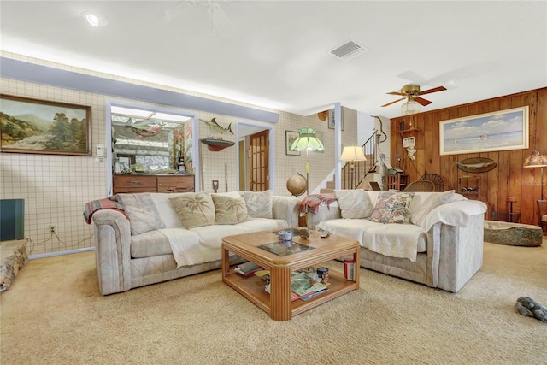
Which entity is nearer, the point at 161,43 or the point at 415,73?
the point at 161,43

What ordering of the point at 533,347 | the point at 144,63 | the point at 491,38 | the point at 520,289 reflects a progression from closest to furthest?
the point at 533,347
the point at 520,289
the point at 491,38
the point at 144,63

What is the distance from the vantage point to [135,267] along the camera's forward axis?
2164mm

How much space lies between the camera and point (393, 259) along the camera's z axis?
2367 millimetres

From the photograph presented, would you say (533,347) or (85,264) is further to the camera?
(85,264)

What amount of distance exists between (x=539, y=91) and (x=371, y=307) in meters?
5.19

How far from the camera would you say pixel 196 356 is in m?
1.33

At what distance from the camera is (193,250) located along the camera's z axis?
241cm

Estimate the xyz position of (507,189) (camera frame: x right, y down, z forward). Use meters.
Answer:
(4.33, 0.13, 4.71)

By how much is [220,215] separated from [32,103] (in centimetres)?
272

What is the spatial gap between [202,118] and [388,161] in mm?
4652

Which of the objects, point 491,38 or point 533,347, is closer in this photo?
point 533,347

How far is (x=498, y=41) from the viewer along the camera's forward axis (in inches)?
110

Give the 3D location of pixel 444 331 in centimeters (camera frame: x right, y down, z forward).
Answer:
(104, 91, 155)

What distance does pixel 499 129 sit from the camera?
4754 mm

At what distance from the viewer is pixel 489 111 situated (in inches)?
193

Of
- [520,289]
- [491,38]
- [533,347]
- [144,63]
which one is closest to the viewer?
[533,347]

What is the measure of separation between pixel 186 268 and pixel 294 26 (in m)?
2.57

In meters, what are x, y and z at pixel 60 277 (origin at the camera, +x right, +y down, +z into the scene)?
(-2.08, 0.93, 2.49)

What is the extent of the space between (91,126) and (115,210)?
1.97 metres

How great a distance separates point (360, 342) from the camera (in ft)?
4.75

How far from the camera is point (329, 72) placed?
140 inches

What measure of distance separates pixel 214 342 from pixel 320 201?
1987mm
